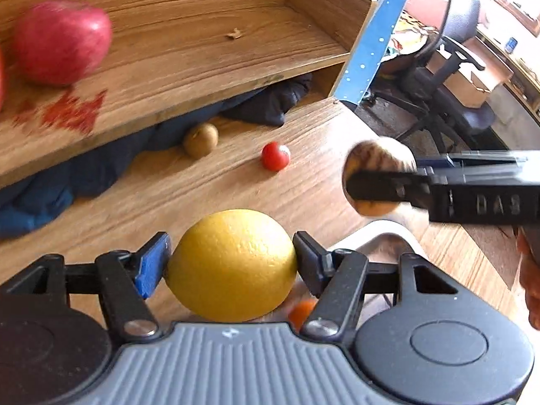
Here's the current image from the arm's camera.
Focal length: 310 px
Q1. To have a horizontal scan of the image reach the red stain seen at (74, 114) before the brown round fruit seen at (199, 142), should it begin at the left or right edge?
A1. left

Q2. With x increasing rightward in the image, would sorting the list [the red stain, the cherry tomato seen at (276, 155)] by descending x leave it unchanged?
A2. no

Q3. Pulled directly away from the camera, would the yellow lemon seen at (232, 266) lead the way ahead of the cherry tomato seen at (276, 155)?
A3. no

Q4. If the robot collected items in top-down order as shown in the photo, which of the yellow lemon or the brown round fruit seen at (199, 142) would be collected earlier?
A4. the brown round fruit

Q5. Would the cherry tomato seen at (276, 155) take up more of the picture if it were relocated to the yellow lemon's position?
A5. yes

